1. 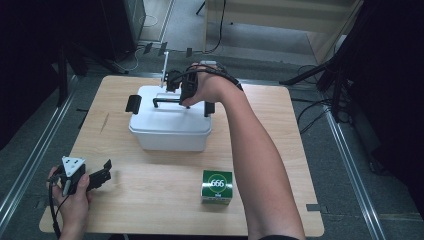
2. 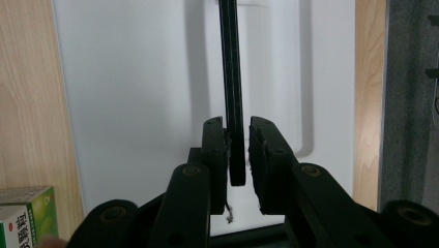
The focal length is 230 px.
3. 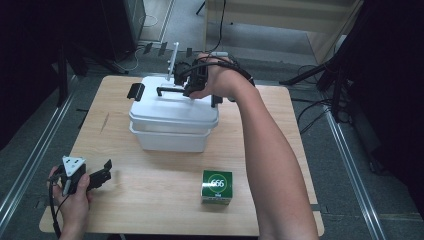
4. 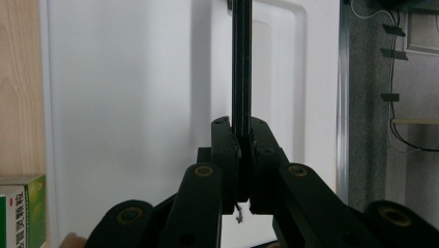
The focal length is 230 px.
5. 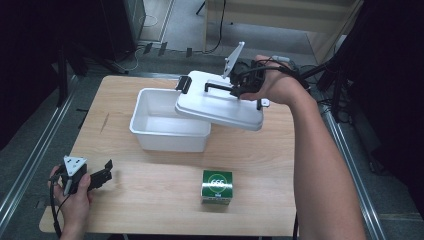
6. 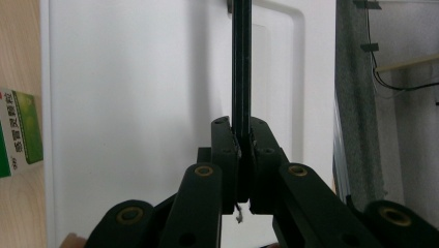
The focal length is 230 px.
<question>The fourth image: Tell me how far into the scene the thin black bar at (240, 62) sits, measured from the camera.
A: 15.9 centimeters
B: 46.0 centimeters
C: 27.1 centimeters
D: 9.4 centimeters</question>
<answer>D</answer>
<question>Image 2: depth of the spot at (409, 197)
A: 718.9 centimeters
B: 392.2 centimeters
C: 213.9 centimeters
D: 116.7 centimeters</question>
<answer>D</answer>
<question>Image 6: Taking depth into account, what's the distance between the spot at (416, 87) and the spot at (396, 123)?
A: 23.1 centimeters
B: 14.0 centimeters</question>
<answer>A</answer>
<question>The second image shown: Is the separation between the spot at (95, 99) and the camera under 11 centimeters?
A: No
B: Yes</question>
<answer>A</answer>
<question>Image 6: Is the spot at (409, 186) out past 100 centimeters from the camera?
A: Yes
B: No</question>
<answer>A</answer>
